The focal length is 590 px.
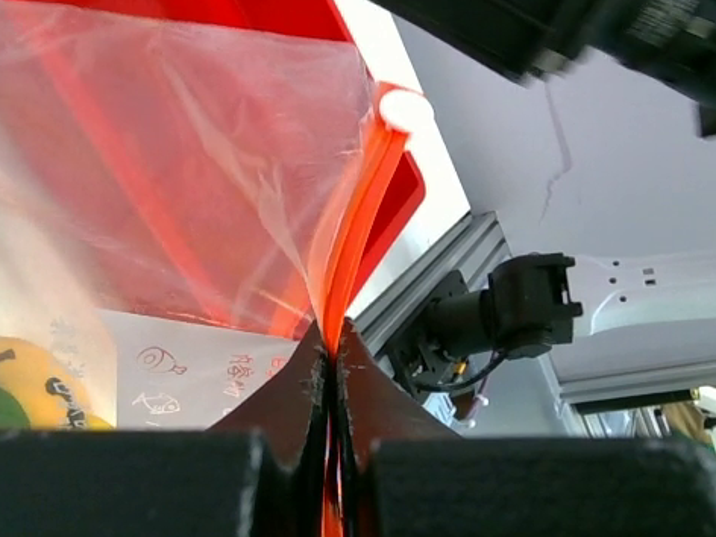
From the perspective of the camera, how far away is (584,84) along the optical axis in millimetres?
760

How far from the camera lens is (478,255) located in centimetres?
79.0

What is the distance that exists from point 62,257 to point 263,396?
0.855ft

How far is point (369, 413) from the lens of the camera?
0.289 feet

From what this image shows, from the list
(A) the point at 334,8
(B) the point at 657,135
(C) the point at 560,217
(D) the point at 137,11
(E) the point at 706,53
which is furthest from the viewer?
(C) the point at 560,217

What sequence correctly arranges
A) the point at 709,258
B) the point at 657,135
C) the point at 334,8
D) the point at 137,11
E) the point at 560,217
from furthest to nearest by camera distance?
the point at 560,217 → the point at 657,135 → the point at 709,258 → the point at 334,8 → the point at 137,11

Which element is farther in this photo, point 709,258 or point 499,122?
point 499,122

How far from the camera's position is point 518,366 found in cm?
79.9

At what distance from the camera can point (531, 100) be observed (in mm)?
792

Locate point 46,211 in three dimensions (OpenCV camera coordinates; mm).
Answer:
(-167, -30, 309)

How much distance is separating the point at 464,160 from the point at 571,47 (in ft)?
2.011

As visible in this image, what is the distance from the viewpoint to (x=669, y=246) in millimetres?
795

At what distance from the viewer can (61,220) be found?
31.3cm

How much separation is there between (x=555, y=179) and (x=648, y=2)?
0.584 meters

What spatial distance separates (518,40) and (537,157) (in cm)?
59.5

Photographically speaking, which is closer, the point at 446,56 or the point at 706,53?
the point at 706,53

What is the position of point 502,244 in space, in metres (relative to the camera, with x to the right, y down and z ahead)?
(0.212, -0.035, 0.875)

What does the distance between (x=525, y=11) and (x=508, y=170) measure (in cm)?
61.2

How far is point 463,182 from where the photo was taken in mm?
873

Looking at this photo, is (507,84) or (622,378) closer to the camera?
(507,84)

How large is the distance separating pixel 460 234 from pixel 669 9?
529mm

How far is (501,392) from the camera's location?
0.732 m

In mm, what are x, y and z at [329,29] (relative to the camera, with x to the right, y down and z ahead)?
(-23, -196, 480)
